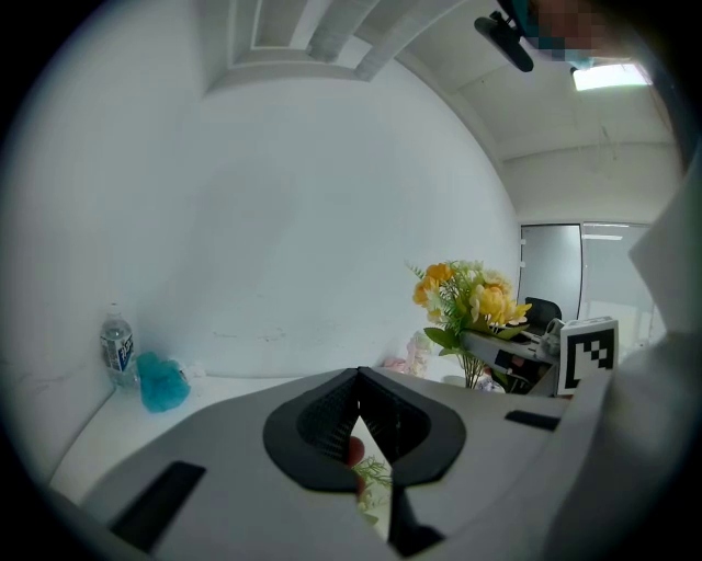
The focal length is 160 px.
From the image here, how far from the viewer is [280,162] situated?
0.385m

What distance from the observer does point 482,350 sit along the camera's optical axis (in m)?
0.155

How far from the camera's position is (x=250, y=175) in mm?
355

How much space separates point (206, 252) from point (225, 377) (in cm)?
34.0

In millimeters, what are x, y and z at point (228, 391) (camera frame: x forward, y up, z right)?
(309, -273, -309)

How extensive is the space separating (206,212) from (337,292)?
424 mm

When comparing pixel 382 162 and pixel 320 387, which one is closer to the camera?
pixel 320 387

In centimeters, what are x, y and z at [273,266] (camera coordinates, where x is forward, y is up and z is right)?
(41.4, 4.1, -21.1)

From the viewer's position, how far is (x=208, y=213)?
1.045 feet

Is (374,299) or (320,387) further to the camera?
(374,299)

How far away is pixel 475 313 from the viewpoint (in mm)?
178

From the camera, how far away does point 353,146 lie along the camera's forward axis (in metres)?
0.483

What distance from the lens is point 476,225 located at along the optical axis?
3.123ft

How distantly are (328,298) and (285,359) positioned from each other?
0.227 m

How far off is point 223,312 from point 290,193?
1.204ft

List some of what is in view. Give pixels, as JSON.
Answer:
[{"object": "bouquet", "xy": [472, 300]}]

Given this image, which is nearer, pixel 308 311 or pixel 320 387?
pixel 320 387

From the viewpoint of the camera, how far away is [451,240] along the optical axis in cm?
79.2
